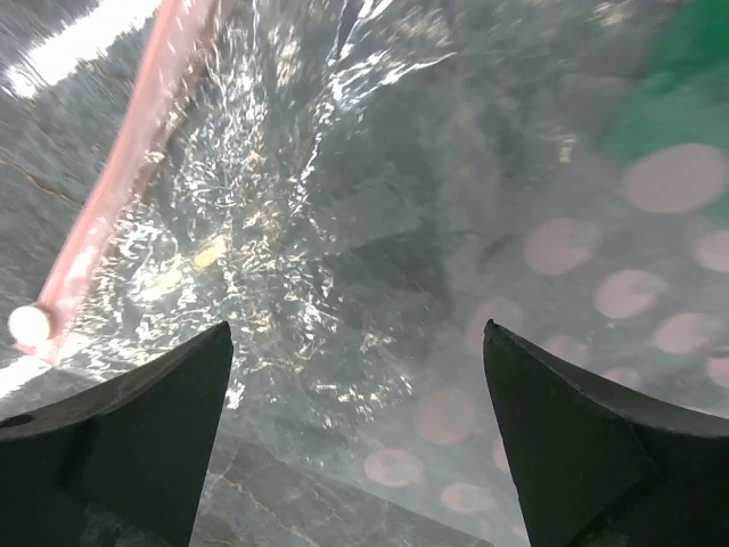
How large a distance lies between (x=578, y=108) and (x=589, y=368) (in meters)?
0.118

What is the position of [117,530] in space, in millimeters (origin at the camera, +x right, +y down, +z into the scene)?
(-45, 47, 80)

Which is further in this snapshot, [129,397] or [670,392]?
[670,392]

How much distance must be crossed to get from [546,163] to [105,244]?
0.169 meters

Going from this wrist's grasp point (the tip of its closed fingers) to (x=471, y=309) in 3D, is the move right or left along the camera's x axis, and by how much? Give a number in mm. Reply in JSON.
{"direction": "right", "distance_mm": 48}

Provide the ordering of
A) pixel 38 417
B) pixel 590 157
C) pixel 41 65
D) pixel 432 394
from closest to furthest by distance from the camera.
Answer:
1. pixel 38 417
2. pixel 41 65
3. pixel 590 157
4. pixel 432 394

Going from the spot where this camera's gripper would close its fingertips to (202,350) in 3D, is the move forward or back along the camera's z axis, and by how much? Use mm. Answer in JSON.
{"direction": "back", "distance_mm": 27}

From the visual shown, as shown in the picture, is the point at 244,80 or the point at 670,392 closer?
the point at 244,80

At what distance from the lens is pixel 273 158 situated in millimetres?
160

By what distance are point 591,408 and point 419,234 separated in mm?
104

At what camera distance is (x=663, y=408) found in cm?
8.1

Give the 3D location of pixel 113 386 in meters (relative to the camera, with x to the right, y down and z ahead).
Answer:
(-0.053, 0.024, 0.093)

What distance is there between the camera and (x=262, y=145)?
0.158 meters

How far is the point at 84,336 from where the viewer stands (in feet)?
0.598

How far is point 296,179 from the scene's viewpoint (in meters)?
0.163

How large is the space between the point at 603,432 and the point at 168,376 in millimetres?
90

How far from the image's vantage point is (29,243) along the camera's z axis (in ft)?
0.542

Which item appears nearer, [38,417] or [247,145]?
[38,417]

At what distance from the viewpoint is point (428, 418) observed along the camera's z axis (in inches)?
8.36

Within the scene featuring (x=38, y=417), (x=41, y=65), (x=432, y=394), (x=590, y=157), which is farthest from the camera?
(x=432, y=394)

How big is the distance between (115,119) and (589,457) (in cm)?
16.8

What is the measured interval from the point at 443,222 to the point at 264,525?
7.23 inches

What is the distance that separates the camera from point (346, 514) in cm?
23.4

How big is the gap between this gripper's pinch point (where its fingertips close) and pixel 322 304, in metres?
0.039

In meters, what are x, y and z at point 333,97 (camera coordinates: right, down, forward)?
(-0.010, -0.061, 0.153)

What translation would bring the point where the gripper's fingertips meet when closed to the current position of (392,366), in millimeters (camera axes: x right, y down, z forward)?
(15, 20, 50)

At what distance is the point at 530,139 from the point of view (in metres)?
0.164
